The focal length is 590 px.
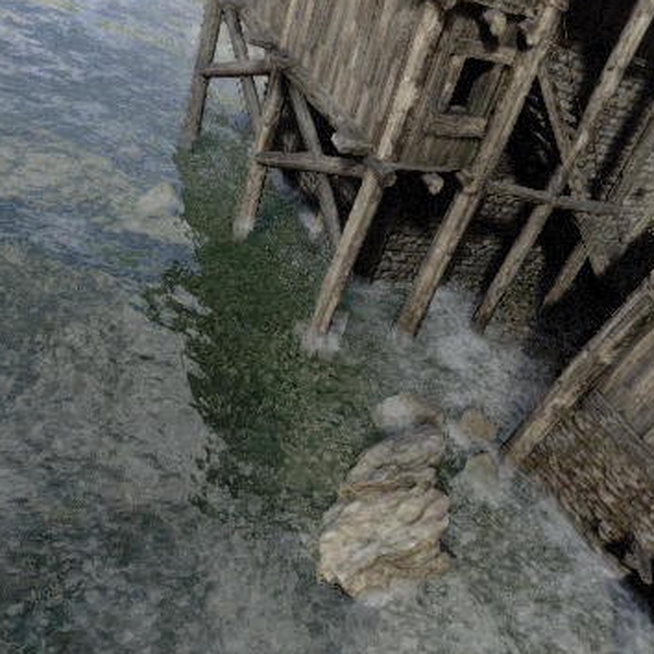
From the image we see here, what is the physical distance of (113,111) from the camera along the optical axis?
20847 millimetres

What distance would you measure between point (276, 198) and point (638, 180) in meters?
11.0

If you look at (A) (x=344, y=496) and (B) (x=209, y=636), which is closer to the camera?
(B) (x=209, y=636)

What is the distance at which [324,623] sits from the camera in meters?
8.57

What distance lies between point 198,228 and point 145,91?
770cm

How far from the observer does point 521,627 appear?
897 centimetres

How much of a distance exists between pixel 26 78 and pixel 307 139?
11.2 metres

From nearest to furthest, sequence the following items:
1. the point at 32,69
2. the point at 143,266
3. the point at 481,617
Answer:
the point at 481,617, the point at 143,266, the point at 32,69

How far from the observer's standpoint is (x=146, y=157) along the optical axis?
19.1m

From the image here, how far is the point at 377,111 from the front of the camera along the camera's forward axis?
37.3 ft

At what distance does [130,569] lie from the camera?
344 inches

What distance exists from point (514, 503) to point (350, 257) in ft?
19.7

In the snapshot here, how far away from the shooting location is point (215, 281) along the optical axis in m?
15.2

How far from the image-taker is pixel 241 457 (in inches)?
429

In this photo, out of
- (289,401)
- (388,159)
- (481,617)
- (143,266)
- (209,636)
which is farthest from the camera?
(143,266)

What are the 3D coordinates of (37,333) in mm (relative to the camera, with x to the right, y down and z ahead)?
(-5291, 267, 12323)

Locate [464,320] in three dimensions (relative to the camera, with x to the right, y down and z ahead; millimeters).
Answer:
(3801, -125, 15951)

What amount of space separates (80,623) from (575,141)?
1270cm

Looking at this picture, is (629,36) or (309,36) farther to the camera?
(309,36)

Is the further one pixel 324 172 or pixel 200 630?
pixel 324 172

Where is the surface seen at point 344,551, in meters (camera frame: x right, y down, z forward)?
(0.26, 3.25, 8.19)

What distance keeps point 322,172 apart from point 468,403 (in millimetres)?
5899

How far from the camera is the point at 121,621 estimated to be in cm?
811
